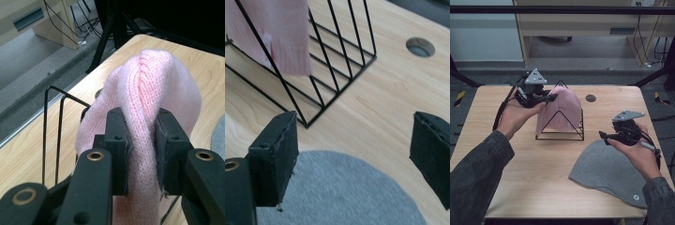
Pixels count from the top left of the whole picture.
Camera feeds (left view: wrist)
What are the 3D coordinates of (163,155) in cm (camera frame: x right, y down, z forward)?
(2.0, 1.7, 8.1)

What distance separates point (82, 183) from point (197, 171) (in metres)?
0.035

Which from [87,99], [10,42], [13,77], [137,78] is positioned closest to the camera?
[137,78]

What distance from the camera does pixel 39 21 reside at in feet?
4.406

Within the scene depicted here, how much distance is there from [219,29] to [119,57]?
0.982 metres

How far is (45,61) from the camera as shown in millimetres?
1600

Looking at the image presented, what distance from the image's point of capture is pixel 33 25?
1.323 metres

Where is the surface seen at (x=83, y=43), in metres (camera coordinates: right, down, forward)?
(-0.236, -0.571, 1.690)

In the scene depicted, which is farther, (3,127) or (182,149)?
(3,127)

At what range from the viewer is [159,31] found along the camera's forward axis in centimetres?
152.9

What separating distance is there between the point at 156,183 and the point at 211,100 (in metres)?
0.366

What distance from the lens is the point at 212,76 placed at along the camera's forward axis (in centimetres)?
44.3

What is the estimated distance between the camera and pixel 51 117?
43.2 centimetres

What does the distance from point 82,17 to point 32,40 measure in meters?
0.530

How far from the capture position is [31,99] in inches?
52.95

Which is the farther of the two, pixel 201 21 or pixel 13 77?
pixel 13 77

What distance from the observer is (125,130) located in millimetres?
88
